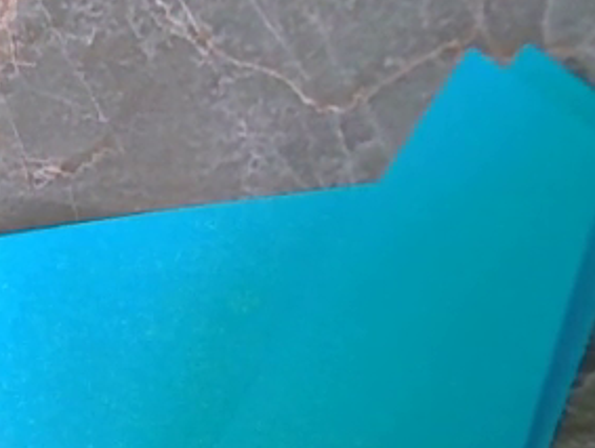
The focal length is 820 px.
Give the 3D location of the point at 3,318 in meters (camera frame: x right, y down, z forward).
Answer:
(-0.035, 0.011, 0.095)

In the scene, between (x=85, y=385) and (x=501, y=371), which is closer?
(x=501, y=371)

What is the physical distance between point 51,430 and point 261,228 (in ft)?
0.128

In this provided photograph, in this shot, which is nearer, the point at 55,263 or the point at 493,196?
the point at 493,196

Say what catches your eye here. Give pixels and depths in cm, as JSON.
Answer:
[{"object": "folded cyan paper", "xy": [259, 419], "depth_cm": 7.9}]

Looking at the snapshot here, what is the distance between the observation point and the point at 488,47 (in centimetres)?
6.7

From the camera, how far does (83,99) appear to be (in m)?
0.087

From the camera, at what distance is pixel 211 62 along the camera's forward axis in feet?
0.260

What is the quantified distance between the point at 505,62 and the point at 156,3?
3.4 centimetres

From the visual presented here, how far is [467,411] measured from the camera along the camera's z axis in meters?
0.070

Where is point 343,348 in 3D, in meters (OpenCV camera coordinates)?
(0.004, 0.011, 0.074)

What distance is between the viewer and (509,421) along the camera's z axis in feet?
0.225

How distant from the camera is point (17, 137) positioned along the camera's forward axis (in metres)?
0.093

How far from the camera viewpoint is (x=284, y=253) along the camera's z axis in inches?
2.99

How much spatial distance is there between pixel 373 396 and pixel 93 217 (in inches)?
1.45

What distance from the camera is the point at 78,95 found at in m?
0.088

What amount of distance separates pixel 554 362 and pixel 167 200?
0.131ft

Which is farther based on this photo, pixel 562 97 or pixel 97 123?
pixel 97 123
